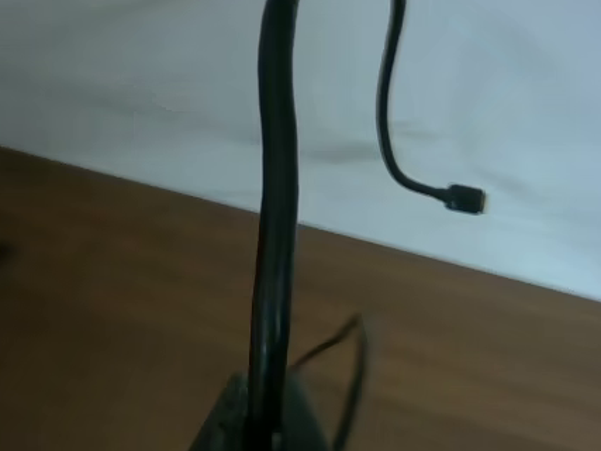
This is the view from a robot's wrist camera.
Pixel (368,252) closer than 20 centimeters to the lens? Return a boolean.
false
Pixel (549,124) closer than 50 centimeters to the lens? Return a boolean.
true
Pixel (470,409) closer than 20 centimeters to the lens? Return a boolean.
false
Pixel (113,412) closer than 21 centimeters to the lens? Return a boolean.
false
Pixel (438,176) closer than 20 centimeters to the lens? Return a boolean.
false
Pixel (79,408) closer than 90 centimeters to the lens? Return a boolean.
true
